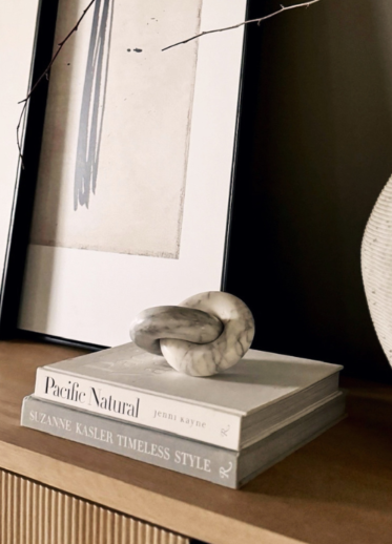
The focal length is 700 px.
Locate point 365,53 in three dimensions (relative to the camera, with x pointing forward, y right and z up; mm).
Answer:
(909, 230, 298)

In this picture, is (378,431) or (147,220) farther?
(147,220)

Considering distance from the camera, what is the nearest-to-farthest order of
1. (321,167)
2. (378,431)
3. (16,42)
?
(378,431) < (321,167) < (16,42)

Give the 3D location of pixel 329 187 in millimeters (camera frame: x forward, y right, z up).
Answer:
(962, 187, 118)

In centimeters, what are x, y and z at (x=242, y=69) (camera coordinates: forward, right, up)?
(91, 6, 27)

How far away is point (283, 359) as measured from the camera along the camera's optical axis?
0.82 metres

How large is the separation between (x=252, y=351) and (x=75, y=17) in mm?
625

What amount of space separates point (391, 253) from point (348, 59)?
45 cm

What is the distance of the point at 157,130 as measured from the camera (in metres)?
1.00

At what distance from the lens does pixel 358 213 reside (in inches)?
37.0

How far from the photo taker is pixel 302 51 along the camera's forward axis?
0.96 m

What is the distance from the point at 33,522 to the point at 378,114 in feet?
2.05

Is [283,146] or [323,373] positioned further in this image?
[283,146]

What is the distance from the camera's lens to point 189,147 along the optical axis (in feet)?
3.17

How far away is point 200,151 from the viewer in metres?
0.95

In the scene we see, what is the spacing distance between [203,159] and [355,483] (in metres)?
0.48

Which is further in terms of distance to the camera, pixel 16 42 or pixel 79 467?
pixel 16 42

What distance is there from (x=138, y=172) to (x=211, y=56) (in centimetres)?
20

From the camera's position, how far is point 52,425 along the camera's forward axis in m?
0.74

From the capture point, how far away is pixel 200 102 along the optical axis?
37.7 inches

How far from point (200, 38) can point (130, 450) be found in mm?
567

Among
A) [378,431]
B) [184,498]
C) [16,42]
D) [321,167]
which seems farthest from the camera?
[16,42]

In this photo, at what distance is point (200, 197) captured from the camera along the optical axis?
95cm
